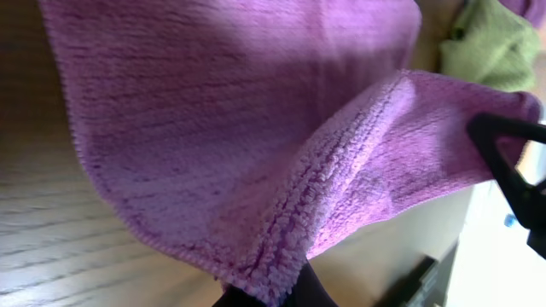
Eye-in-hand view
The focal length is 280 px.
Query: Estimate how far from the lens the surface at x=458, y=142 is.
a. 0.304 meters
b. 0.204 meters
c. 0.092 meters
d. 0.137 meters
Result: b. 0.204 meters
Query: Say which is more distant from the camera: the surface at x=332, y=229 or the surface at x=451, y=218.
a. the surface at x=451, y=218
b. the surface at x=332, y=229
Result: a. the surface at x=451, y=218
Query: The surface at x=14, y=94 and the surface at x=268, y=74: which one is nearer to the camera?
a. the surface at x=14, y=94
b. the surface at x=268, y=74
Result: a. the surface at x=14, y=94
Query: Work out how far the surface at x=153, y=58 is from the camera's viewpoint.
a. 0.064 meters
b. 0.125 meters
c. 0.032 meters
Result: b. 0.125 meters
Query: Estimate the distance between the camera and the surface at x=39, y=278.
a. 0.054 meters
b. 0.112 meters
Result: b. 0.112 meters
